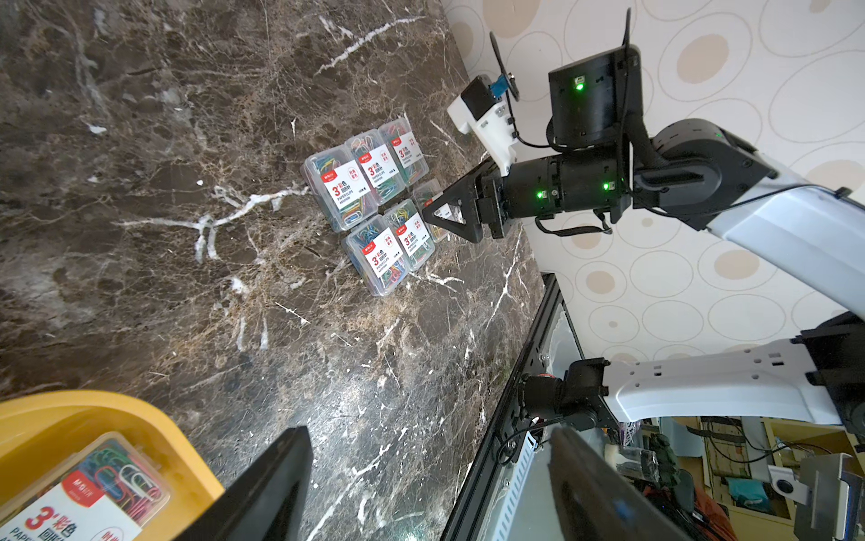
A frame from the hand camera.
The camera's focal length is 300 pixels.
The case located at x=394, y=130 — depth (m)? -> 0.359 m.
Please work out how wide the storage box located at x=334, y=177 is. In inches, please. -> 2.1 in.
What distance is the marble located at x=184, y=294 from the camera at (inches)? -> 8.3 in.
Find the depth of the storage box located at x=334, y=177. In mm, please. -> 286 mm.
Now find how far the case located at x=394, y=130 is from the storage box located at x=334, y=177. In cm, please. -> 11.4 cm.
